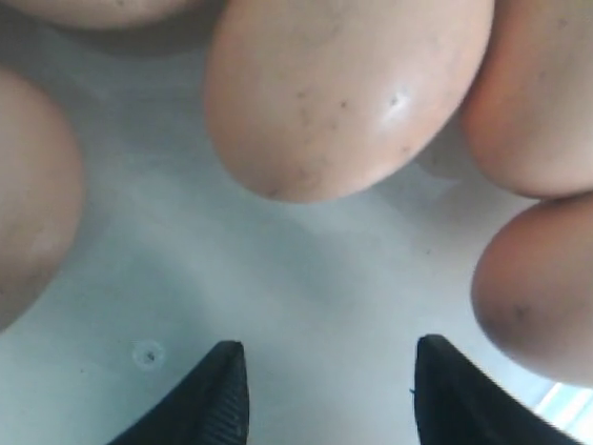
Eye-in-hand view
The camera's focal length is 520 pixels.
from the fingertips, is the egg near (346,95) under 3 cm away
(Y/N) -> N.
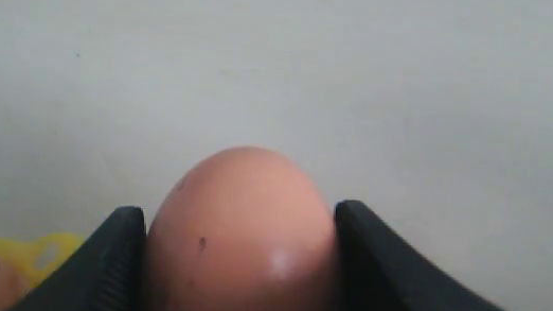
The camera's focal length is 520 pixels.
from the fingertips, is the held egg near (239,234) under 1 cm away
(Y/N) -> N.
